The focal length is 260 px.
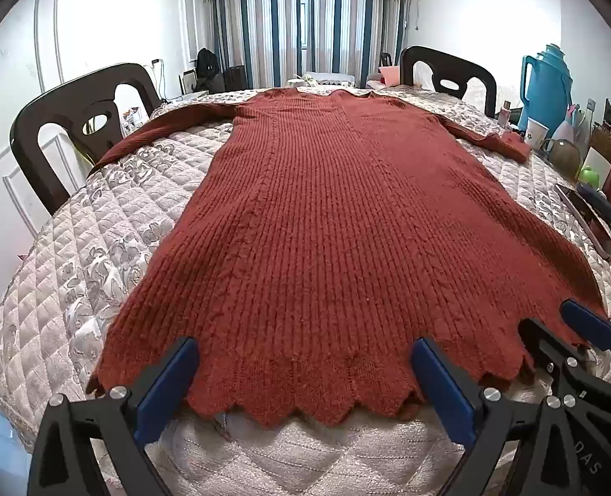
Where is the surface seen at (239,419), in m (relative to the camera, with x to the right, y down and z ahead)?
(-0.027, 0.070, 0.086)

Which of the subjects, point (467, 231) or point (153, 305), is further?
point (467, 231)

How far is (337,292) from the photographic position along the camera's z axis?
12.6cm

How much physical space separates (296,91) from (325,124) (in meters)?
0.233

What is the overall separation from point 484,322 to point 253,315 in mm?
121

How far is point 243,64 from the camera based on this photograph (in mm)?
3219

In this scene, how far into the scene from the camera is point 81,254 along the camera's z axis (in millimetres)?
159

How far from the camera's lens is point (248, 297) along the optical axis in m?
0.125

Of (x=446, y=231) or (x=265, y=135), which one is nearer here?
(x=446, y=231)

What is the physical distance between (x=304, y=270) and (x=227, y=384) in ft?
0.230

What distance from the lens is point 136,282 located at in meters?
0.140

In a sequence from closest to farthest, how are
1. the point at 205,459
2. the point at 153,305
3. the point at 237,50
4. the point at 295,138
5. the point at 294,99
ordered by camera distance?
the point at 205,459
the point at 153,305
the point at 295,138
the point at 294,99
the point at 237,50

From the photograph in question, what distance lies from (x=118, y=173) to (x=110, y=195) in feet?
0.207

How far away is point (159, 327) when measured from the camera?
0.105 m

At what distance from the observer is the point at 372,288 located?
128mm

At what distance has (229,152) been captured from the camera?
0.246 metres

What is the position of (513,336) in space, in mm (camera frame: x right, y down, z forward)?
(115, 46, 101)

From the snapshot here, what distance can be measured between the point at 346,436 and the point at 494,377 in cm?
7.7

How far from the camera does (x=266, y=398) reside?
9.0cm

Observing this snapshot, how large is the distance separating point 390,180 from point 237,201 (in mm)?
128

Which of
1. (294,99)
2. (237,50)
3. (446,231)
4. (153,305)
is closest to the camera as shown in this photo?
(153,305)

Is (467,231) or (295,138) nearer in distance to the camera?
(467,231)

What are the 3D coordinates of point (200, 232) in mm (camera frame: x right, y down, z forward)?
(-66, -10, 153)
